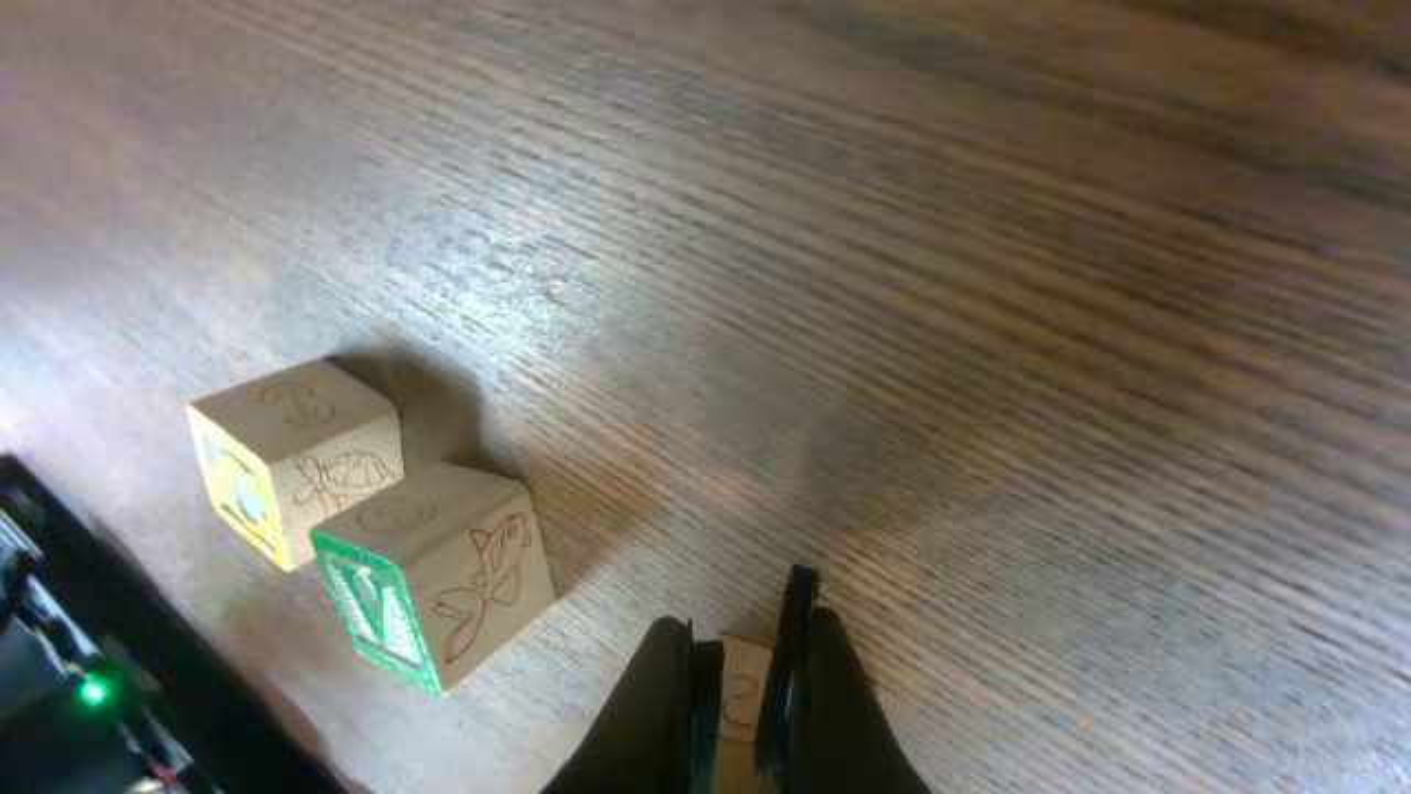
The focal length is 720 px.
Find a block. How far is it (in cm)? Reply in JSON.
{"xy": [296, 433], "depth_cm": 14.4}
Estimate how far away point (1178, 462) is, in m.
0.07
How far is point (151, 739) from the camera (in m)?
0.32
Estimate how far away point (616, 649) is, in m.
0.15
